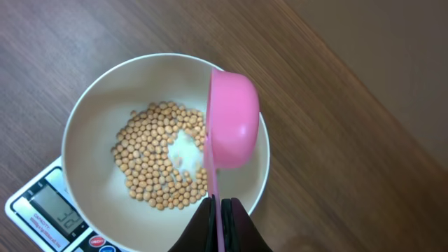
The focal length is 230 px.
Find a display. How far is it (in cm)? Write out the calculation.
Position in the image: (66, 217)
Endpoints: (39, 191), (74, 227)
Apparent span = sqrt((74 - 39)^2 + (227 - 191)^2) = 50 px
True span ≈ 5.0 cm
Depth = focal length * true span / apparent span = 230 * 5.0 / 50 = 23.0 cm
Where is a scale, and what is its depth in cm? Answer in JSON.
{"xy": [39, 208], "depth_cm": 22.0}
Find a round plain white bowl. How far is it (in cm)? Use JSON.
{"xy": [159, 77], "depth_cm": 22.6}
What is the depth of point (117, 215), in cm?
19.1
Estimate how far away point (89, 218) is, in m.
0.159
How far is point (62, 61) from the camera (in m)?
0.273
